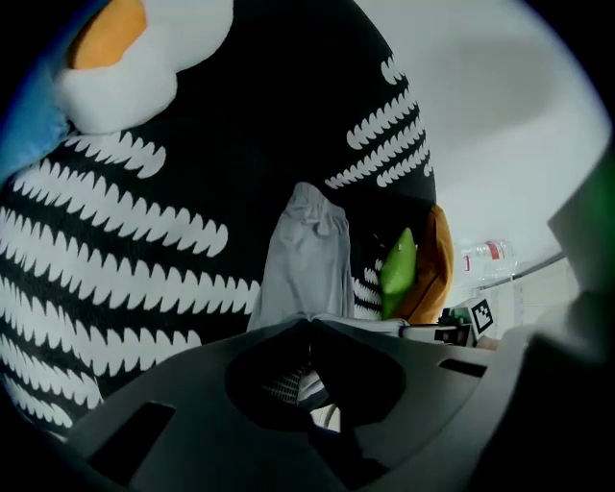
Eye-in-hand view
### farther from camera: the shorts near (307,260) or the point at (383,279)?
point at (383,279)

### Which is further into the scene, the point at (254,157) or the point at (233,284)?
point at (254,157)

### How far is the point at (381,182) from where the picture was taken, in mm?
334

